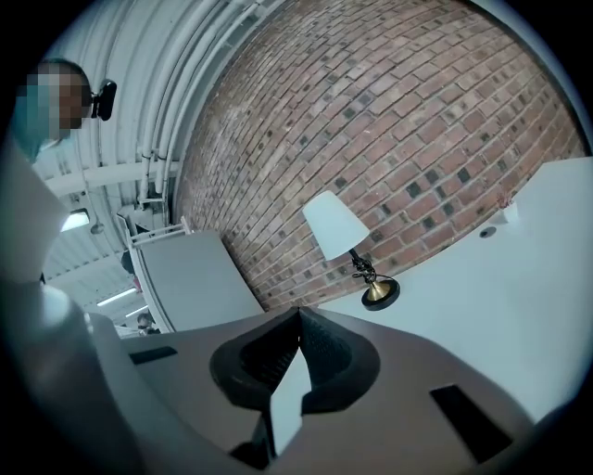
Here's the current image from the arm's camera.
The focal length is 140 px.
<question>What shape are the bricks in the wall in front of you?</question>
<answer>Rectangular</answer>
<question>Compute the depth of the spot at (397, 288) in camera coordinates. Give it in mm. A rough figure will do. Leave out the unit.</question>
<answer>359</answer>
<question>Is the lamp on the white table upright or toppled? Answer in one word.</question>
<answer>Upright</answer>
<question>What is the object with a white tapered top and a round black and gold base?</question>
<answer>It is a table lamp.</answer>
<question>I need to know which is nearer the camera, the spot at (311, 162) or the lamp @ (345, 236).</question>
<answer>lamp @ (345, 236)</answer>
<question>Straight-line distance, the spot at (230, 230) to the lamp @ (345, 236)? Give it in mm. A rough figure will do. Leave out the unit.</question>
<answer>806</answer>
